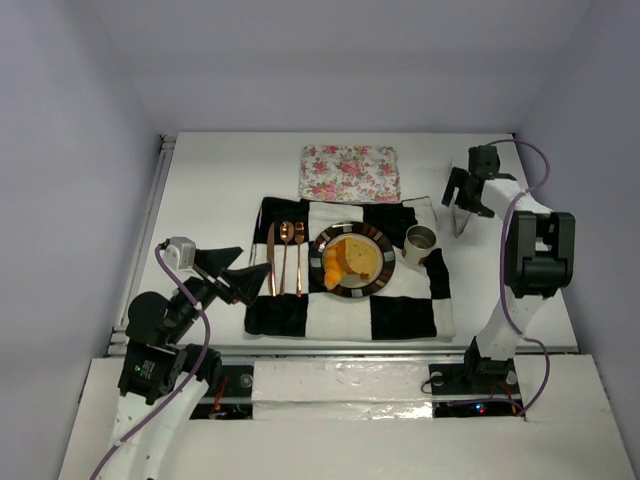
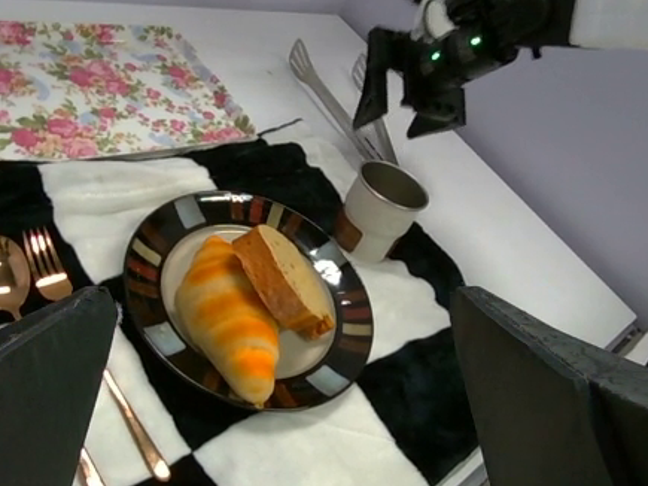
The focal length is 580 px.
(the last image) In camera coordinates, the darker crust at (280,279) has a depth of 42.6 cm.
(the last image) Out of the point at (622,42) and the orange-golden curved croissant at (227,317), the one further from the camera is the point at (622,42).
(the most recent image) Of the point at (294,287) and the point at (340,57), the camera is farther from the point at (340,57).
